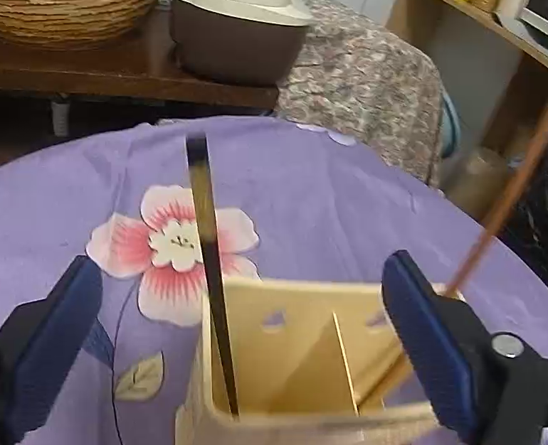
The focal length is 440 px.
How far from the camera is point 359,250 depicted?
18.08 inches

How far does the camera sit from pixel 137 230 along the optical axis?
1.303 feet

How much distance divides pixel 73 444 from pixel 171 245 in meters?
0.206

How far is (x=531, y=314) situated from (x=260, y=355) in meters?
0.376

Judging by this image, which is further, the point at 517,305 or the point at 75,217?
the point at 517,305

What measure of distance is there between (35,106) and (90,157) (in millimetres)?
637

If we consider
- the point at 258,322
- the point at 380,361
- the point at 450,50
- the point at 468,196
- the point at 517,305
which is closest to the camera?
the point at 258,322

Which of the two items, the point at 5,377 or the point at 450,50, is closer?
the point at 5,377

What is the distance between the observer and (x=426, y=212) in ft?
1.756

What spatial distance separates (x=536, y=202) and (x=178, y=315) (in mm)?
678

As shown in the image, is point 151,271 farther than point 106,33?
No

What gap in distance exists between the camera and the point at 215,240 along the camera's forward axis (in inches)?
6.56

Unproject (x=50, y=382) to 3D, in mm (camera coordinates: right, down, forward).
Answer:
(-47, 37, 82)

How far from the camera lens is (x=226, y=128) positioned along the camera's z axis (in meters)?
0.524

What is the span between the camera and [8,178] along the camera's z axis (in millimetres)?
384

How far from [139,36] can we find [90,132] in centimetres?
26.1

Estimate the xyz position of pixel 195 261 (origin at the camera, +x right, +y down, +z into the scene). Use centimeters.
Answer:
(-7.0, 3.7, 39.2)

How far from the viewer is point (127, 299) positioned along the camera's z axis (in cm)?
34.2

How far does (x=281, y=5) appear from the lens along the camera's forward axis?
0.605m

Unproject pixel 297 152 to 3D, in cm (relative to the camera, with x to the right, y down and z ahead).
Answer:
(2.9, -8.7, 54.0)

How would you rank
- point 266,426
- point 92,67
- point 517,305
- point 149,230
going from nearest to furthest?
1. point 266,426
2. point 149,230
3. point 517,305
4. point 92,67

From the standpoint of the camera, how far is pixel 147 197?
432 mm

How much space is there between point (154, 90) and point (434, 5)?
966 millimetres
